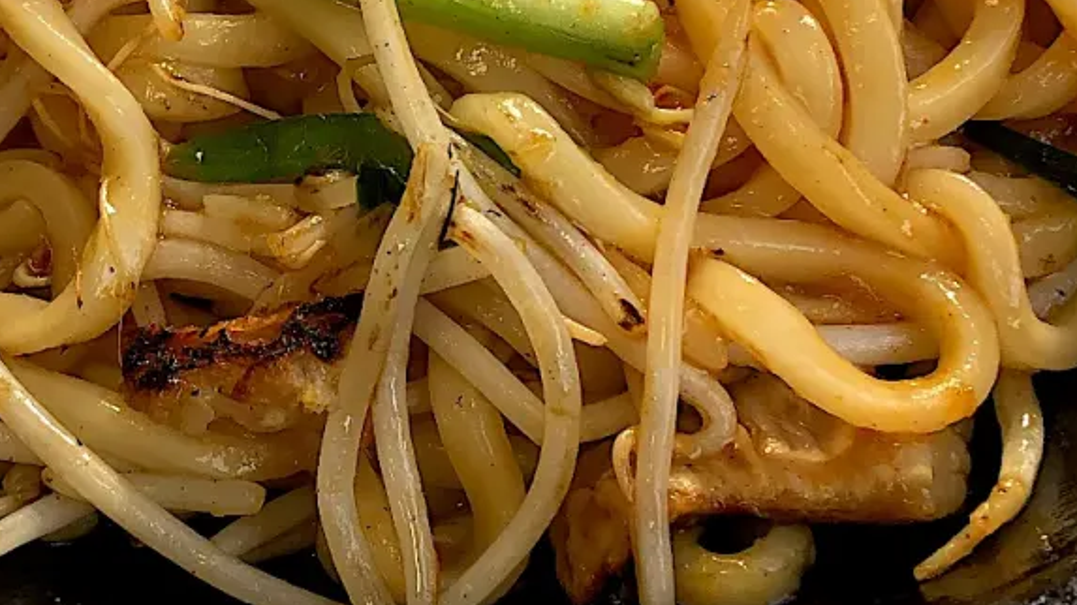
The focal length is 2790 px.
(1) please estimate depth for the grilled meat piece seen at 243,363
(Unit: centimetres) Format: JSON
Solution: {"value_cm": 31.7}
